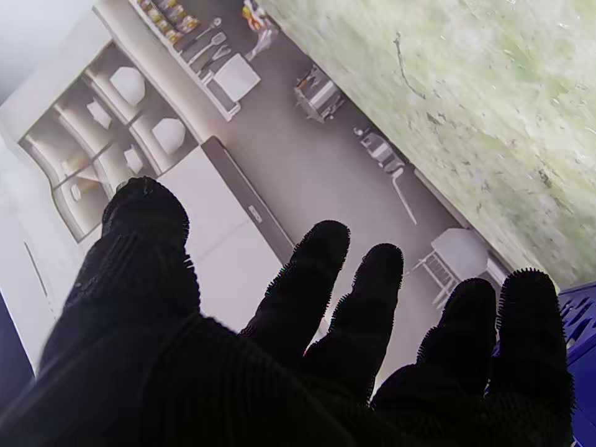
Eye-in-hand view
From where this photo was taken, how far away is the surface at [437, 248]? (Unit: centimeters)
69.4
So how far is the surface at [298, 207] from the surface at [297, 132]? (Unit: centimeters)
18.4
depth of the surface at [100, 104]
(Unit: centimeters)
89.9
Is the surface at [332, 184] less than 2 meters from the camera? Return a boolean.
True
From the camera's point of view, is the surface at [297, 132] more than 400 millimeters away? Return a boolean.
True
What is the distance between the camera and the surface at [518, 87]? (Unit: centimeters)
20.0
